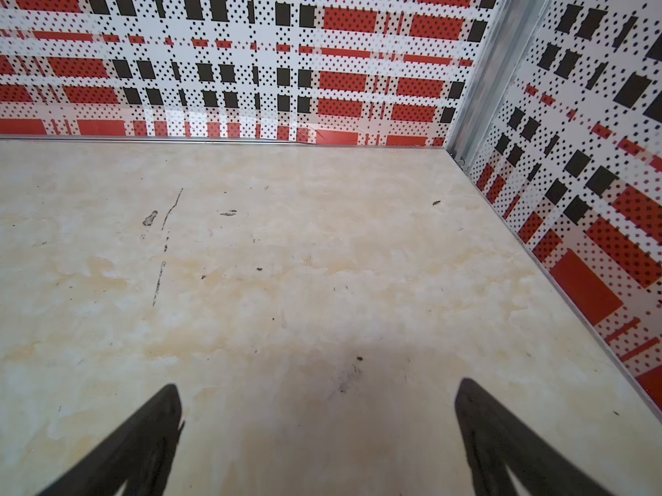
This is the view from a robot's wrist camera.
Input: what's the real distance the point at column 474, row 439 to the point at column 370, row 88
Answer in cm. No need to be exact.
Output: roughly 42 cm
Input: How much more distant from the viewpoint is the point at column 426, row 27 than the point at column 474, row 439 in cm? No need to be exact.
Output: roughly 28 cm
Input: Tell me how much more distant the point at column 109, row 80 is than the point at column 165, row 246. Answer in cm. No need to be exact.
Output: roughly 12 cm
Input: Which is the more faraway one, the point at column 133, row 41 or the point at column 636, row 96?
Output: the point at column 133, row 41
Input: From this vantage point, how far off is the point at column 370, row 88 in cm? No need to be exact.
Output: roughly 41 cm
